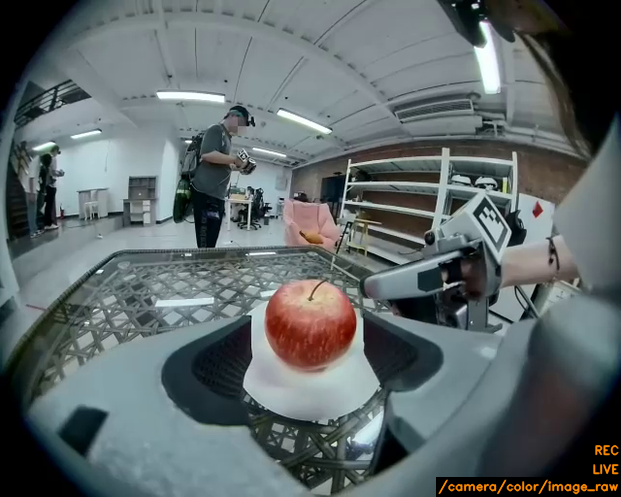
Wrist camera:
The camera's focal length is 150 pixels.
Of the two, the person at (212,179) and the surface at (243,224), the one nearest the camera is the person at (212,179).
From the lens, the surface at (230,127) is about 3.3 ft away.
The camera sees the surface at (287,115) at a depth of 7.5 ft.
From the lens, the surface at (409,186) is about 7.2 ft away.
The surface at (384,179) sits 10.0 ft from the camera.
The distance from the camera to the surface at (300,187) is 19.5 ft.
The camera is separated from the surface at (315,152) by 16.7 ft.
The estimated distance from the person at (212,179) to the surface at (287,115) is 7.8 ft.
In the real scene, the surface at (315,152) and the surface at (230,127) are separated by 15.9 ft, point to point.
